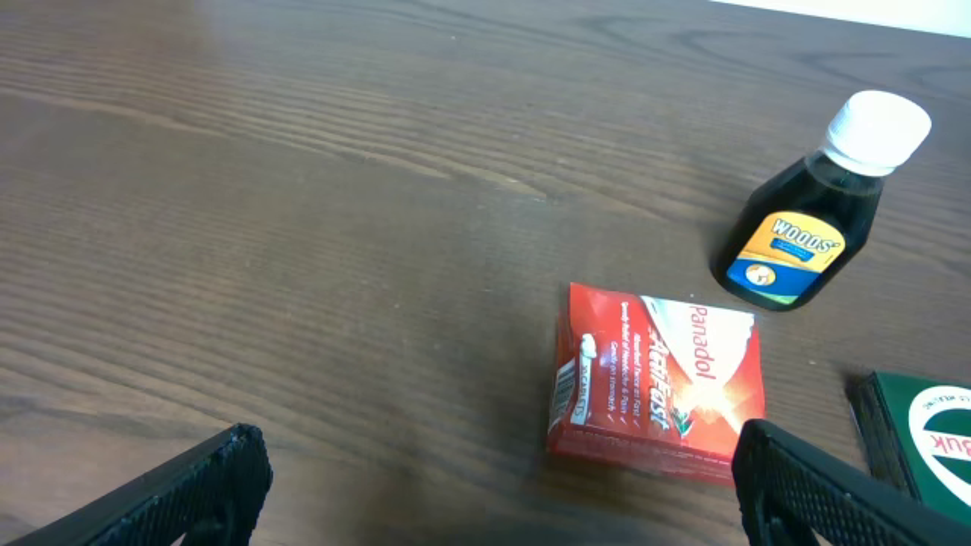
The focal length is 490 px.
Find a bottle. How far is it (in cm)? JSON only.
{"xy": [800, 232], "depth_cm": 22.1}
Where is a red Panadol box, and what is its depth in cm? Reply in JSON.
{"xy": [659, 393], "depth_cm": 19.4}
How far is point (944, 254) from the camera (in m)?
0.294
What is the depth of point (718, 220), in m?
0.303
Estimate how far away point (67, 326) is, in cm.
23.8
